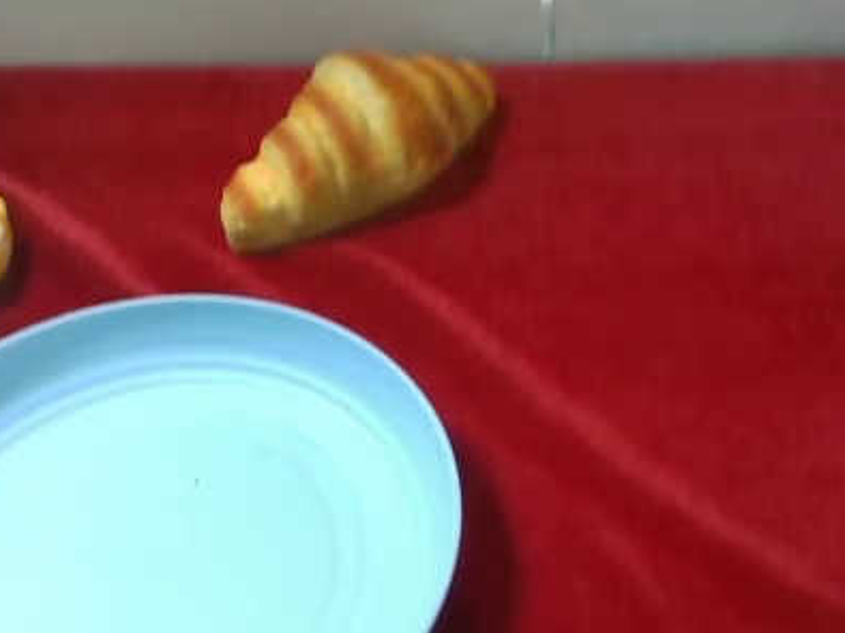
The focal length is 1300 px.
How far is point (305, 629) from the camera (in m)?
0.445
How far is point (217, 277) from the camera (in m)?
0.571
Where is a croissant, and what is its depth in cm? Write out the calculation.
Position in the image: (361, 146)
Endpoints: (321, 58), (379, 212)
Size in the image = √((379 - 321)² + (212 - 58)²) = 165 px
True size ≈ 7.6 cm
Distance from the camera = focal length × true size / size in the image = 1300 × 7.6 / 165 = 59.9 cm
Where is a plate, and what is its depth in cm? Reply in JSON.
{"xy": [131, 563], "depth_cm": 46.8}
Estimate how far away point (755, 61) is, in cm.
65.6
